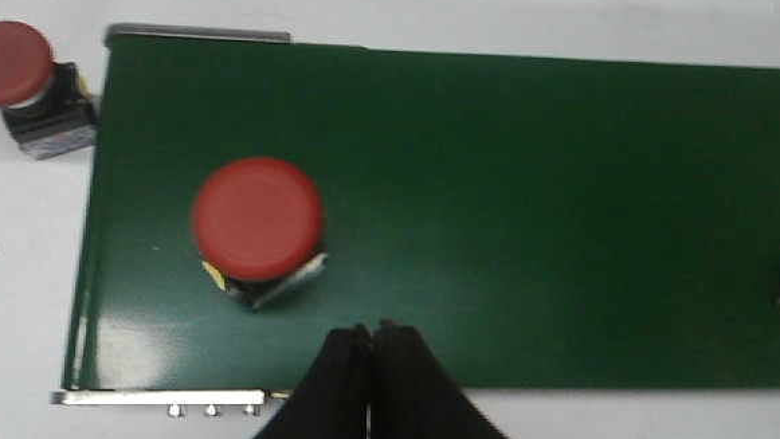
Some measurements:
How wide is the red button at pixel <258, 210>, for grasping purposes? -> 4.3 centimeters
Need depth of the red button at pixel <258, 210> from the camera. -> 22.2 centimeters
